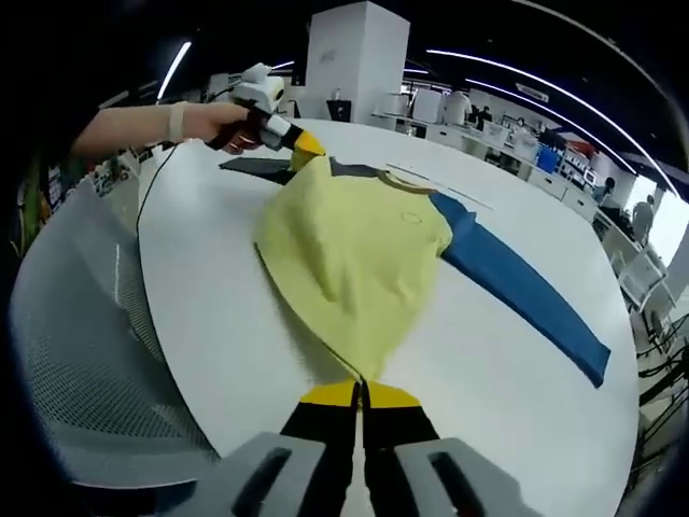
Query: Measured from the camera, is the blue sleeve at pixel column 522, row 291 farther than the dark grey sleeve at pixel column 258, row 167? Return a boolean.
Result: False
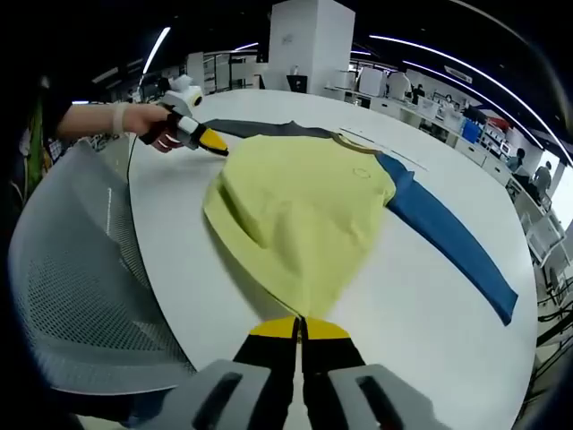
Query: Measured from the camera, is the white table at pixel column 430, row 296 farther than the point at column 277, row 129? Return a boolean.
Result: False
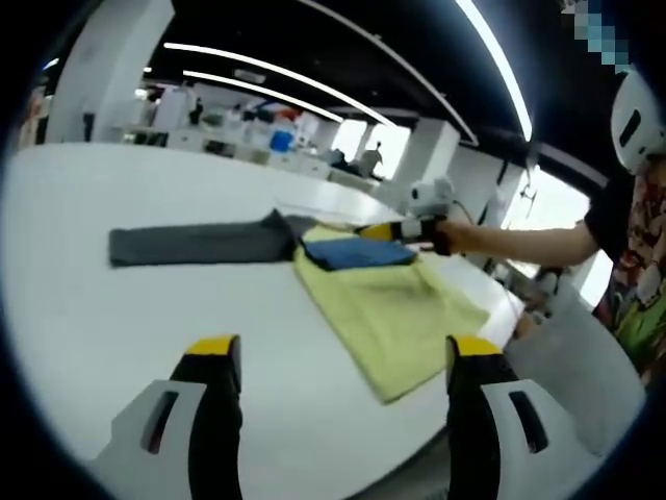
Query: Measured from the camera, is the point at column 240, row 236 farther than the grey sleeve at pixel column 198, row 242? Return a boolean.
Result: True
